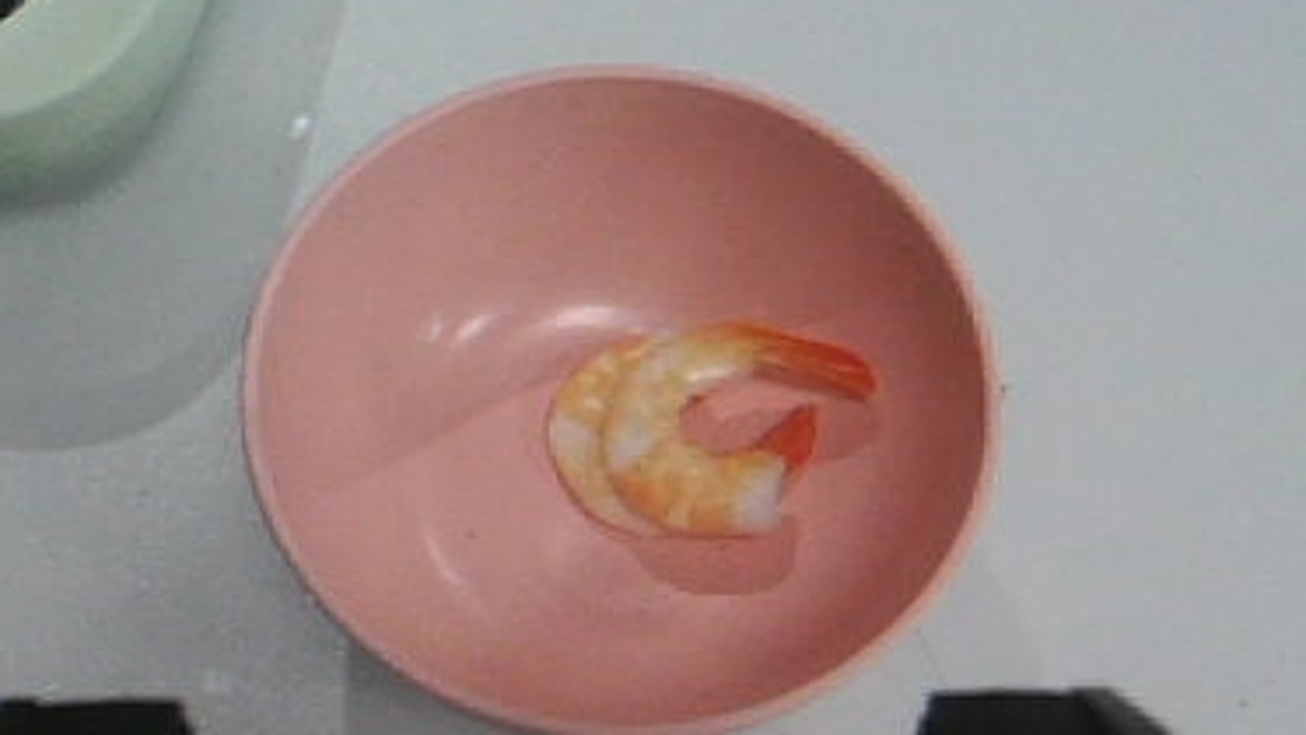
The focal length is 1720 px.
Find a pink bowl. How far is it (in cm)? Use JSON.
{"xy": [554, 215], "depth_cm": 35.2}
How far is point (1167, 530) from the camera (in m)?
0.36
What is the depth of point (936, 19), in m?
0.42
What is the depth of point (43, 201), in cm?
39.5
